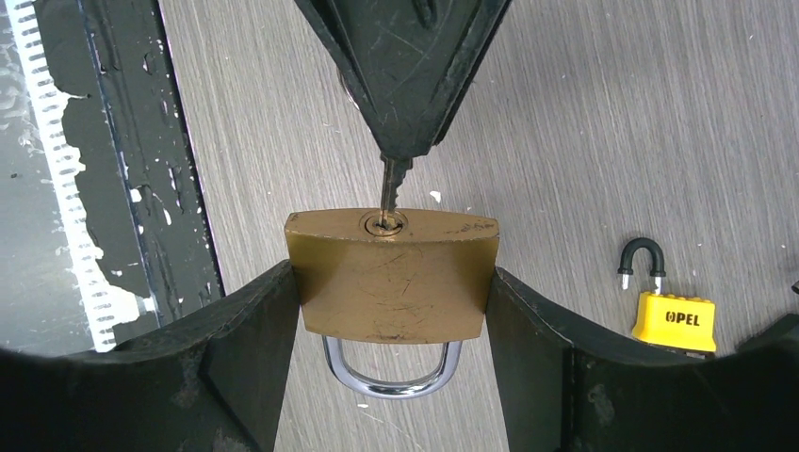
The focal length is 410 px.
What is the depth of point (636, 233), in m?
0.311
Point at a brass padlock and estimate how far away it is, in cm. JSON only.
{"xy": [395, 284], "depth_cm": 13.1}
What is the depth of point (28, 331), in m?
0.364
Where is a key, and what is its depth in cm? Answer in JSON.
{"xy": [398, 165], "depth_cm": 11.4}
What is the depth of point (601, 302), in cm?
31.7
